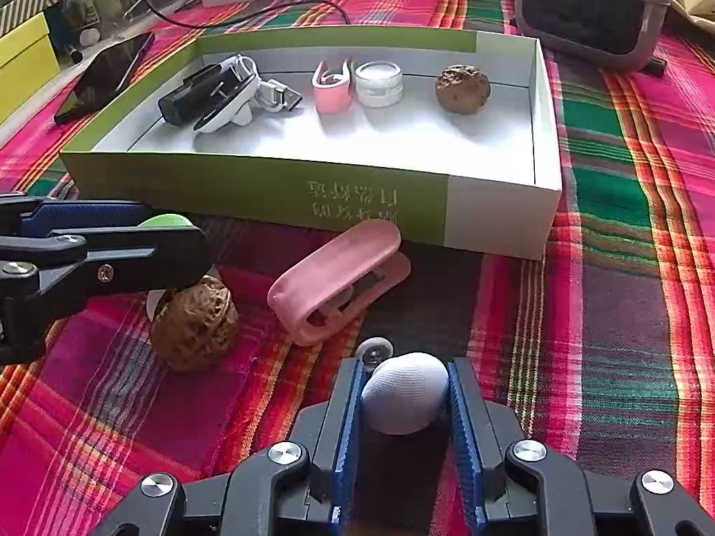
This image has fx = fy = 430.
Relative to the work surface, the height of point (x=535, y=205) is one inch.
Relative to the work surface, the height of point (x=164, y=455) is zero inches.
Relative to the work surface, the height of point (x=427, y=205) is one inch.
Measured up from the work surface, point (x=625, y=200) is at zero inches.
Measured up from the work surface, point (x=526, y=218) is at one inch.
